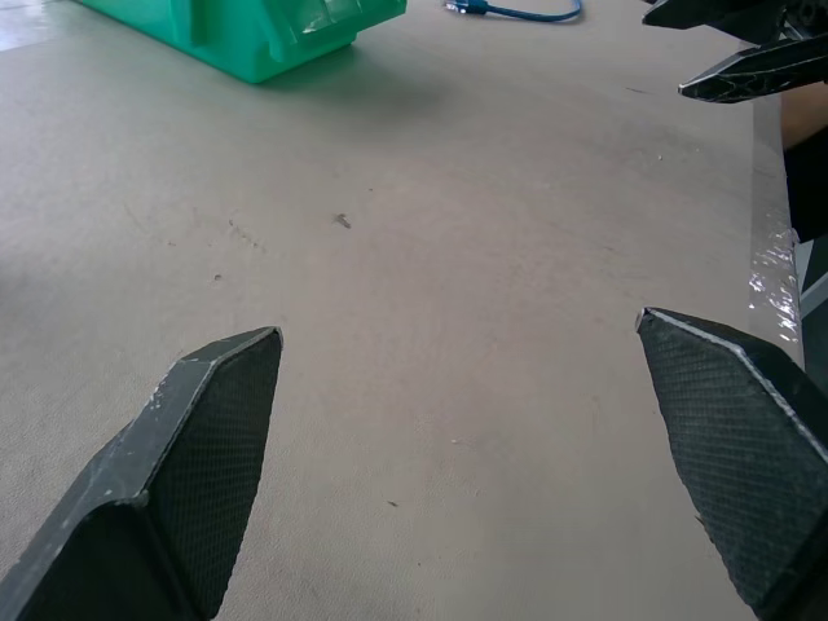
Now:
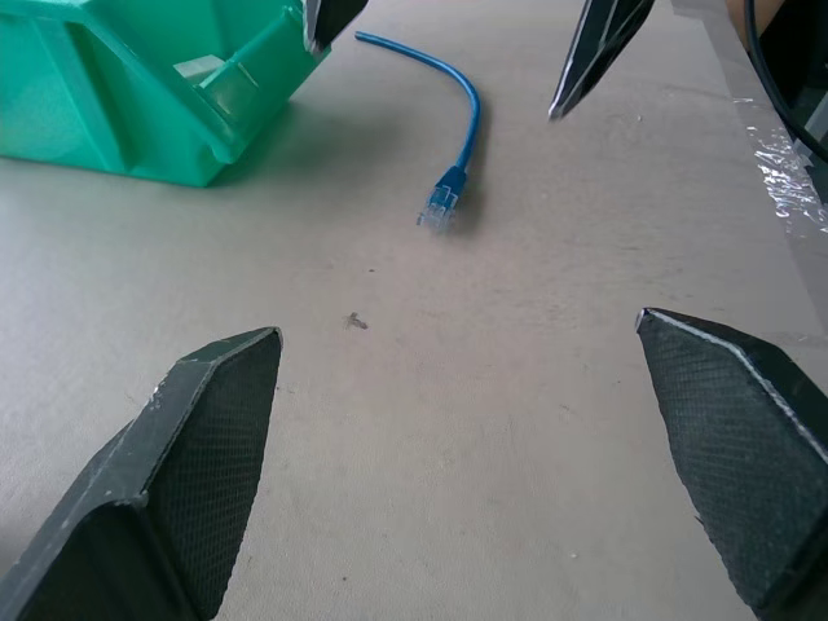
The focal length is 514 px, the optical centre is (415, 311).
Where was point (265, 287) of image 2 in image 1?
[274, 172]
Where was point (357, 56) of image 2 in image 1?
[430, 31]
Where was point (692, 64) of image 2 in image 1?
[728, 132]
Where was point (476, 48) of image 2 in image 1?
[539, 59]
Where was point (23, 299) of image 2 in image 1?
[65, 115]
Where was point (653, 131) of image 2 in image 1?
[669, 170]
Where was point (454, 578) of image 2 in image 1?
[342, 424]
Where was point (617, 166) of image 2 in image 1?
[623, 185]
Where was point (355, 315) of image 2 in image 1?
[342, 216]
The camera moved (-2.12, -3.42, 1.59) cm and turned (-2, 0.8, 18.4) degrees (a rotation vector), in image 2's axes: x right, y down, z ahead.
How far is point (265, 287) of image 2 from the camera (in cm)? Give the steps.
Match in image 1: (274, 172)
Lens distortion: small
With the camera's turn undone = (274, 172) rotated by (2, -0.8, -18.4) degrees = (225, 206)
Disparity in y = 206 - 287 = -81 px
Pixels from centre = 206 - 311 = -105 px
Depth = (focal length · move down - pixels from centre · move ahead) / disparity = (514 · (-3.42) - (-105) · 1.59) / (-81) = (-1757.88 - (-166.95)) / (-81) = -1590.93 / (-81) = 19.6 cm
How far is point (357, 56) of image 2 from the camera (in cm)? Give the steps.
Match in image 1: (430, 31)
Lens distortion: small
With the camera's turn undone = (430, 31) rotated by (2, -0.8, -18.4) degrees = (329, 18)
Disparity in y = 18 - 56 = -38 px
Pixels from centre = 18 - 311 = -293 px
Depth = (focal length · move down - pixels from centre · move ahead) / disparity = (514 · (-3.42) - (-293) · 1.59) / (-38) = (-1757.88 - (-465.87)) / (-38) = -1292.01 / (-38) = 34.0 cm
